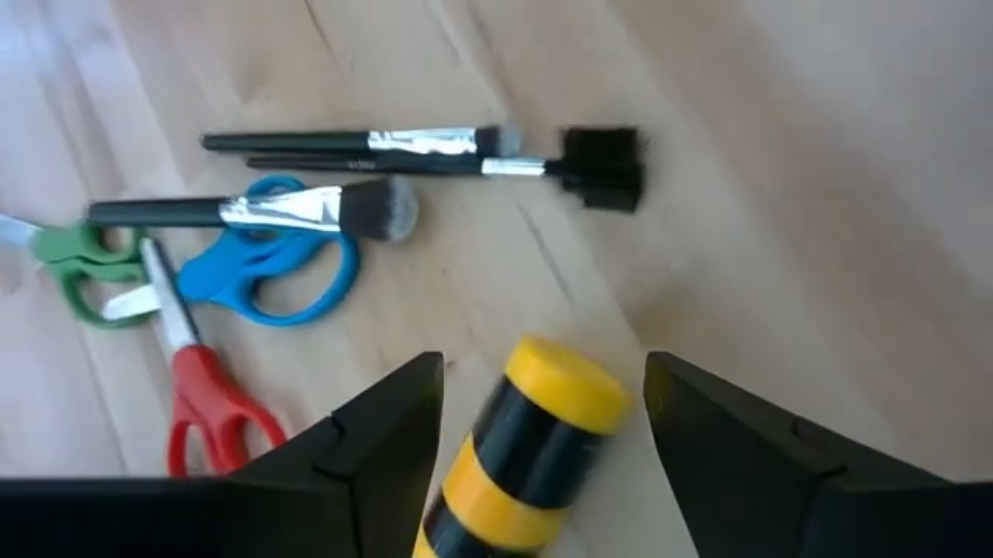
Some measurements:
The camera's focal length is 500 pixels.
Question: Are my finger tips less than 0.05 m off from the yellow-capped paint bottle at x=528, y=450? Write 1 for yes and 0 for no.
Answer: 1

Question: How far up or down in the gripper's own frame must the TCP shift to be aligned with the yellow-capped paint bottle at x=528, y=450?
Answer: 0.025 m down

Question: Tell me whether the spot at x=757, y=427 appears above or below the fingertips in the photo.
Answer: below

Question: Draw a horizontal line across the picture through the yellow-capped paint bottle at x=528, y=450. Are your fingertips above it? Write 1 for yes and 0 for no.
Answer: 1

